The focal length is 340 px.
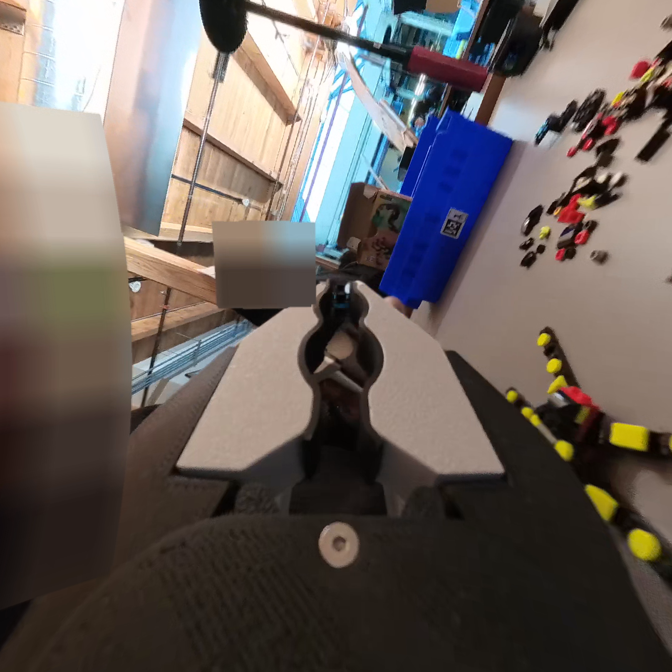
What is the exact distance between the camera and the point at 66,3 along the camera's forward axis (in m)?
1.522

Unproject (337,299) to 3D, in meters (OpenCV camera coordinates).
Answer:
(0.000, -0.015, 0.132)

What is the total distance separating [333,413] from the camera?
367 mm

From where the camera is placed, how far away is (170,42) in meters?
2.043

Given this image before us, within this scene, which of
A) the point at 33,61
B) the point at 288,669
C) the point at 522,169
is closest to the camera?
the point at 288,669

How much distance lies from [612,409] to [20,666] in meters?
0.187

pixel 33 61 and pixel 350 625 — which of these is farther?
pixel 33 61

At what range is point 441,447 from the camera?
0.228ft

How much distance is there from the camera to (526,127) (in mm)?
408

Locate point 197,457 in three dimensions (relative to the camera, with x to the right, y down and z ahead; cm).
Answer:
(-2.7, 2.3, 6.8)

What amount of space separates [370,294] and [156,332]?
187.21 inches

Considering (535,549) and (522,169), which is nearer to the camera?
(535,549)

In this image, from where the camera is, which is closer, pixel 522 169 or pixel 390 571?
pixel 390 571

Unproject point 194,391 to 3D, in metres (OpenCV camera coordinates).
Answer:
(-0.034, 0.013, 0.082)

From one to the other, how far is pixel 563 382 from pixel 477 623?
0.156 m

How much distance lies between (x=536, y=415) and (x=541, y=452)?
9.9cm

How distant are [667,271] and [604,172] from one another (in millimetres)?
109

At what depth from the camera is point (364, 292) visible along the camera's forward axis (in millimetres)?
121

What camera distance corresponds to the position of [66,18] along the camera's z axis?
1548mm

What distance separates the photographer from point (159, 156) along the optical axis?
225.2cm

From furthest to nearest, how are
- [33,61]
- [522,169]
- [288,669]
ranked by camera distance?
[33,61] > [522,169] > [288,669]

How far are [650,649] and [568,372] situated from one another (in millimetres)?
155

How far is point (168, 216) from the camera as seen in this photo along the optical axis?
4018mm
